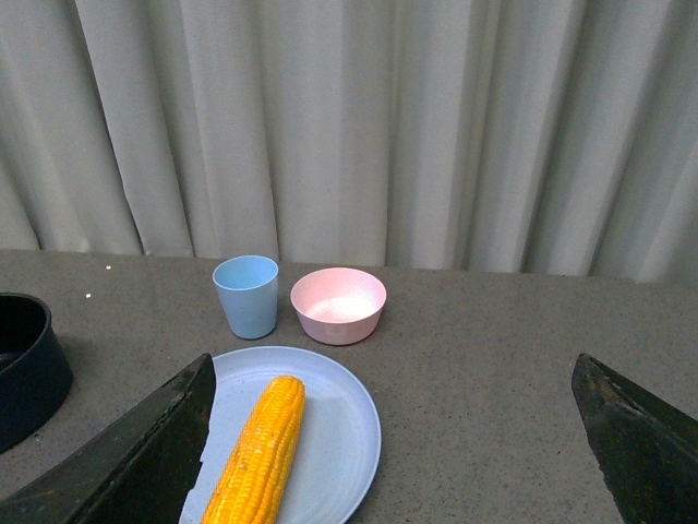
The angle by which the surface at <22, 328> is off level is 82°.
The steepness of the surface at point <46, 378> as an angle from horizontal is 85°.
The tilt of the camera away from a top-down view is 60°.
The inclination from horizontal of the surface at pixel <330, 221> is 85°.
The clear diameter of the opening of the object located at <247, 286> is 0.072 m.
